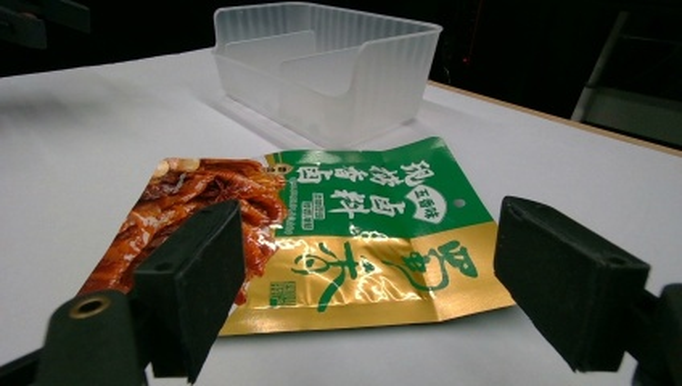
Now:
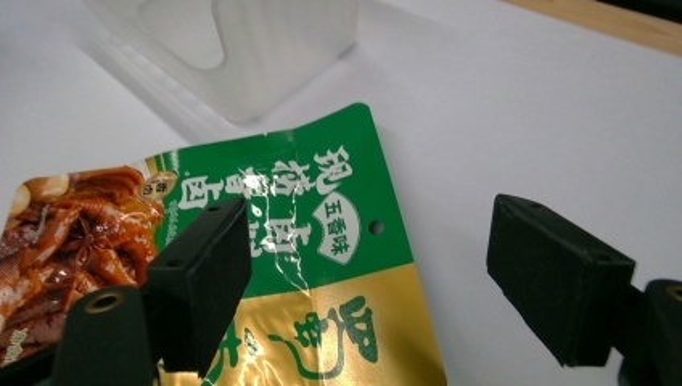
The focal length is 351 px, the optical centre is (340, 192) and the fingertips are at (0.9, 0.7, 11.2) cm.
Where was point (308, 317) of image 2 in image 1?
[411, 254]
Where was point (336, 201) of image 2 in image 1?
[424, 189]
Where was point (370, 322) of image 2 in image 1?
[466, 254]
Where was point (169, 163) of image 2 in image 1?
[285, 158]
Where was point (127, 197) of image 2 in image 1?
[254, 172]
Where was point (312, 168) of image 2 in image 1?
[400, 172]
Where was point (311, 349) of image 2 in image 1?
[418, 273]
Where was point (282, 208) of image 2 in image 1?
[380, 191]
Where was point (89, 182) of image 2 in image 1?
[216, 165]
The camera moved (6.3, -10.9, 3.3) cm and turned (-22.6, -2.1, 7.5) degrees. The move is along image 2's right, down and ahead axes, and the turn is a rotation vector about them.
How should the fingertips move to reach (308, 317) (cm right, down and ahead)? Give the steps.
Match in image 1: (411, 254)
Lens distortion: small
Corrected for the turn = (411, 254) rotated by (22.6, 2.1, -7.5) degrees = (424, 103)
Disparity in y = 103 - 317 = -214 px
Pixels from centre = 103 - 192 = -89 px
Depth = (focal length * move down - pixels from centre * move ahead) / disparity = (351 * (-10.9) - (-89) * 3.3) / (-214) = (-3825.9 - (-293.7)) / (-214) = -3532.2 / (-214) = 16.5 cm
Right of the camera = (x - centre x) * depth / focal length = (308 - 340) * 16.5 / 351 = -1.5 cm
Down from the camera = (y - centre y) * depth / focal length = (317 - 192) * 16.5 / 351 = 5.9 cm
From the fingertips = (right, down, depth) - fingertips = (-1.5, 5.9, 16.5) - (0.9, 0.7, 11.2) = (-2.4, 5.2, 5.3) cm
Between the fingers? no
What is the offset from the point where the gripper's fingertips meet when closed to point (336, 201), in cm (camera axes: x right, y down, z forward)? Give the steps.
Match in image 1: (424, 189)
Lens distortion: small
Corrected for the turn = (424, 189) rotated by (22.6, 2.1, -7.5) degrees = (435, 28)
Disparity in y = 28 - 201 = -173 px
Pixels from centre = 28 - 192 = -164 px
Depth = (focal length * move down - pixels from centre * move ahead) / disparity = (351 * (-10.9) - (-164) * 3.3) / (-173) = (-3825.9 - (-541.2)) / (-173) = -3284.7 / (-173) = 19.0 cm
Right of the camera = (x - centre x) * depth / focal length = (336 - 340) * 19.0 / 351 = -0.2 cm
Down from the camera = (y - centre y) * depth / focal length = (201 - 192) * 19.0 / 351 = 0.5 cm
From the fingertips = (right, down, depth) - fingertips = (-0.2, 0.5, 19.0) - (0.9, 0.7, 11.2) = (-1.1, -0.2, 7.8) cm
Between the fingers? no
